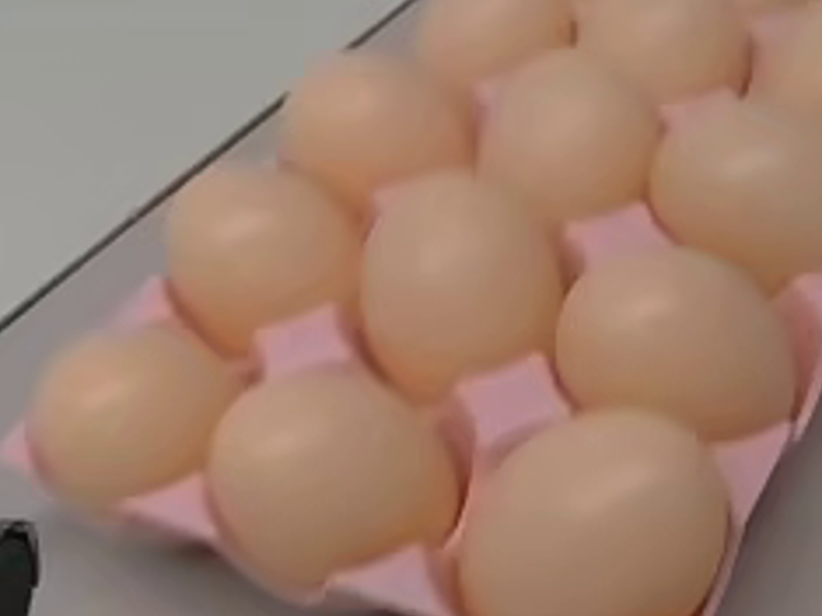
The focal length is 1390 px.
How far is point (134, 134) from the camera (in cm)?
39.7
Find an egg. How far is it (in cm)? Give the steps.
Position in the image: (596, 533)
Opposite edges: (462, 604), (718, 476)
Size in pixels = sqrt((718 - 462)**2 + (604 - 476)**2) = 286 px
True size ~ 4.5 cm
Depth = focal length * true size / size in pixels = 1390 * 4.5 / 286 = 21.9 cm
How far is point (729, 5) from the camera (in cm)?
30.8
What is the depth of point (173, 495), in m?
0.24
